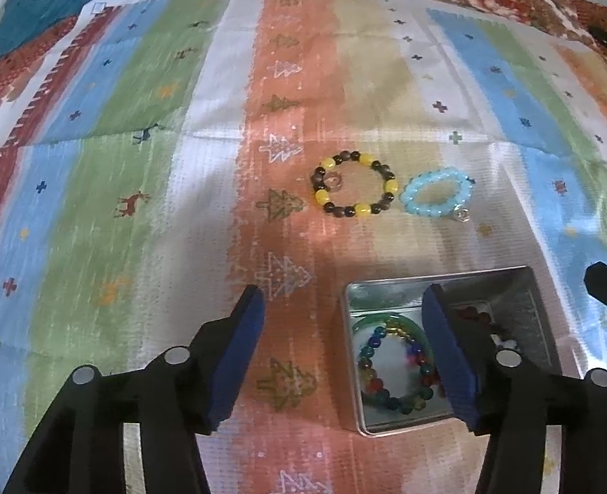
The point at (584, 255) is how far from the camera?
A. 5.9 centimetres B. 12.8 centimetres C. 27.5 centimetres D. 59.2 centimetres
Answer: C. 27.5 centimetres
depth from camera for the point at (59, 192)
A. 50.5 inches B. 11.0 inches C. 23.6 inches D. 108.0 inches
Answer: B. 11.0 inches
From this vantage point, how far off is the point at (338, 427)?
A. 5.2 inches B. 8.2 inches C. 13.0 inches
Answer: B. 8.2 inches
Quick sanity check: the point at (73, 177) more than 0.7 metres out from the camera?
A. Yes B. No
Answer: B. No
